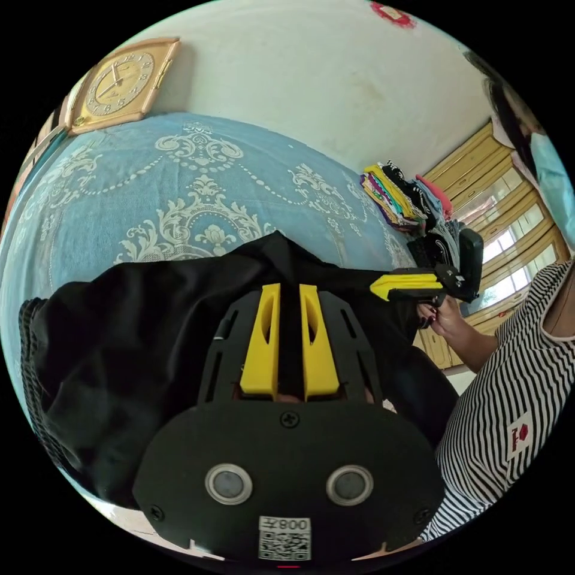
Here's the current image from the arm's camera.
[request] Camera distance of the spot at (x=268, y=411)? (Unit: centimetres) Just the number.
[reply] 4.9
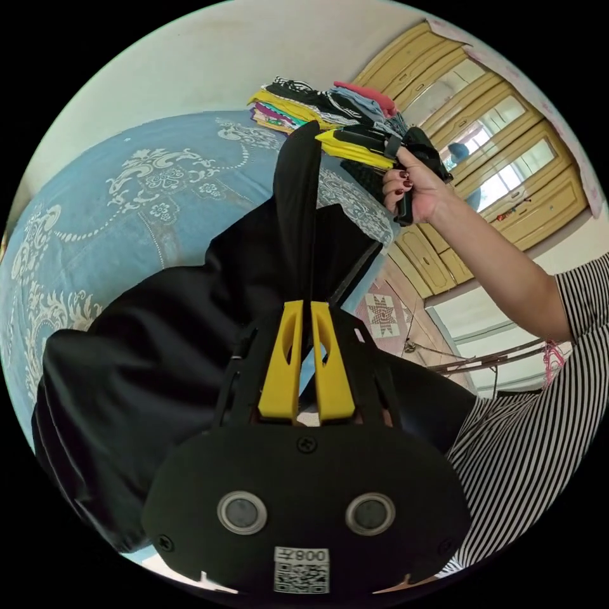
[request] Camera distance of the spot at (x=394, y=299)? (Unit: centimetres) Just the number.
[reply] 135.7
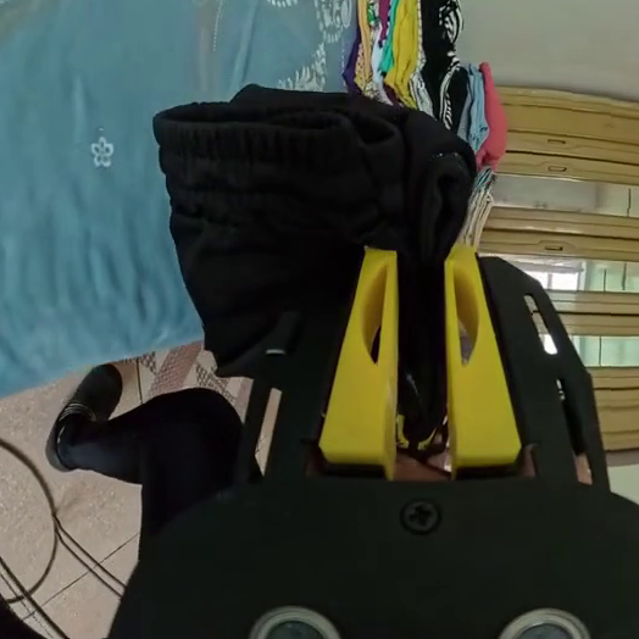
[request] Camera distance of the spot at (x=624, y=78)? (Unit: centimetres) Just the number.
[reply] 80.8
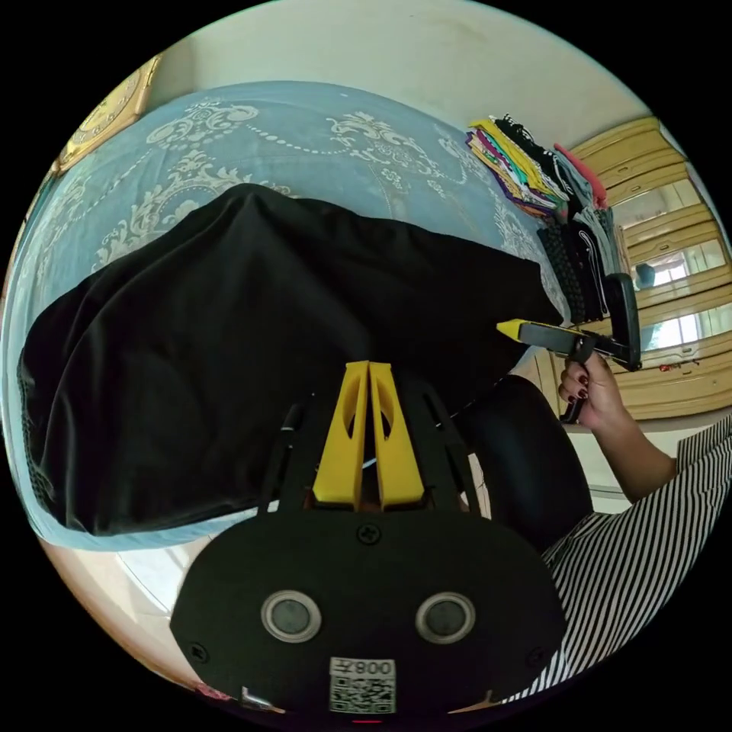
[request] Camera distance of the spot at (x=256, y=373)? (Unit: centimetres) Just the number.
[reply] 16.3
